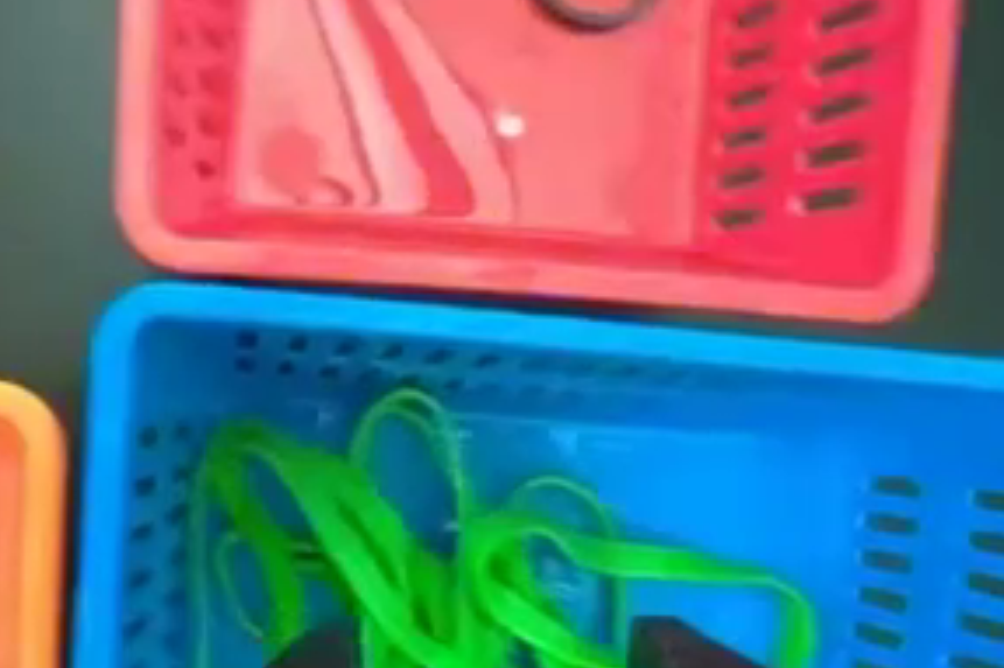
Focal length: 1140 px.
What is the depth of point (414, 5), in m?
0.203
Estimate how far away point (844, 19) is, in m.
0.178
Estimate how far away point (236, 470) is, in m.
0.201
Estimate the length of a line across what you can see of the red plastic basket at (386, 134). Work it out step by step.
Real size ≈ 11.5 cm
Edge pixels: (125, 66), (950, 92)
Apparent size = √((950 − 125)² + (92 − 66)²) = 825 px
